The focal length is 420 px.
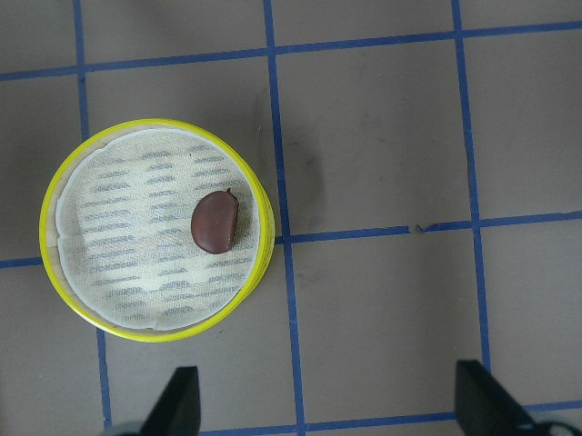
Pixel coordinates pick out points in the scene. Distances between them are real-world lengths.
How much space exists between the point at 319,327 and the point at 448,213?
0.216 m

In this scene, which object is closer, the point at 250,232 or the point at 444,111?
the point at 250,232

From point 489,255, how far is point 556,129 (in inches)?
7.04

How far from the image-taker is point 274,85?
1.730ft

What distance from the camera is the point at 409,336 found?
1.726 ft

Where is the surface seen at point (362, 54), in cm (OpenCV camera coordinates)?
(8.3, -20.1, 52.6)

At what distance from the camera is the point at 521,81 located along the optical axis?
1.721 feet

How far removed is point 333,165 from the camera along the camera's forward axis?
527 mm

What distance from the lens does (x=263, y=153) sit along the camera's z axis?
527 mm

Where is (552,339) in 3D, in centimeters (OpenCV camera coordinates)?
(32.1, 15.6, 52.5)

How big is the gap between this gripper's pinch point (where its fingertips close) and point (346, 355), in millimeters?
388

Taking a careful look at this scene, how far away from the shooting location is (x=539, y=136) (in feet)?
1.720

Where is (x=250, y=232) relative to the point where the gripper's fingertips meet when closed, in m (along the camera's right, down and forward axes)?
(-0.059, -0.042, 0.277)

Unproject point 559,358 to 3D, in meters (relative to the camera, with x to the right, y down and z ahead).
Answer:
(0.330, 0.180, 0.525)

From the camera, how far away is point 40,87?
1.736 ft

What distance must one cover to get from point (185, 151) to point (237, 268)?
134 mm

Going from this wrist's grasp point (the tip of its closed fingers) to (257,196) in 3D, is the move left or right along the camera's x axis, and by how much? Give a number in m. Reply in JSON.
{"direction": "left", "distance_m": 0.048}

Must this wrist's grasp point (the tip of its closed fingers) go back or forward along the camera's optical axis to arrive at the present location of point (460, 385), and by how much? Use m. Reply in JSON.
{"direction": "back", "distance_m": 0.019}

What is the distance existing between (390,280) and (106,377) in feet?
1.239

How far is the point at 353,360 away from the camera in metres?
0.526

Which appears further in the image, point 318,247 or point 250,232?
point 318,247

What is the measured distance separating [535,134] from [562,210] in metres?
0.101

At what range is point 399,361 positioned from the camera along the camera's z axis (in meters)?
0.526

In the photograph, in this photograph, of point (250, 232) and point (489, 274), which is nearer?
point (250, 232)

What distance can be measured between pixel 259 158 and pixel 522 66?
1.144 feet
